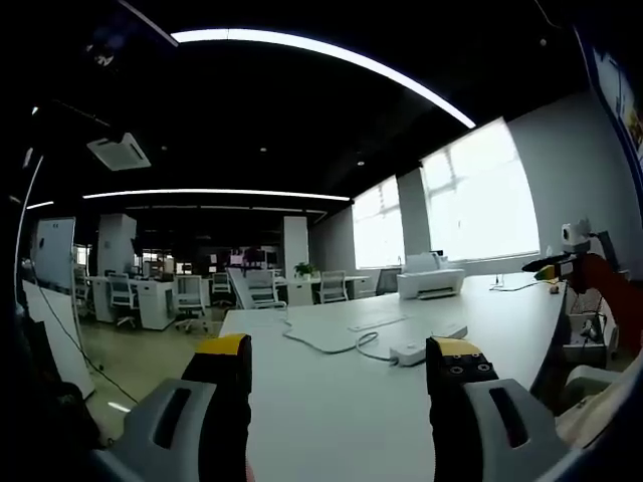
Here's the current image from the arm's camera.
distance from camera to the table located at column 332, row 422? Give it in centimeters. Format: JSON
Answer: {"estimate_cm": 21.4}
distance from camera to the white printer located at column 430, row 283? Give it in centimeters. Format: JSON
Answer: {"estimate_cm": 117.9}
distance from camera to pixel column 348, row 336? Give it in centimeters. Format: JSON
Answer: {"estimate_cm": 61.4}
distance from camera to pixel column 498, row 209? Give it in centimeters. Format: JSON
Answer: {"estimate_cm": 213.2}
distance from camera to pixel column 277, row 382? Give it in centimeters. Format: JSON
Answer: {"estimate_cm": 33.0}
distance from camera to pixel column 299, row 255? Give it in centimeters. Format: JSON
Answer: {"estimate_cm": 593.5}
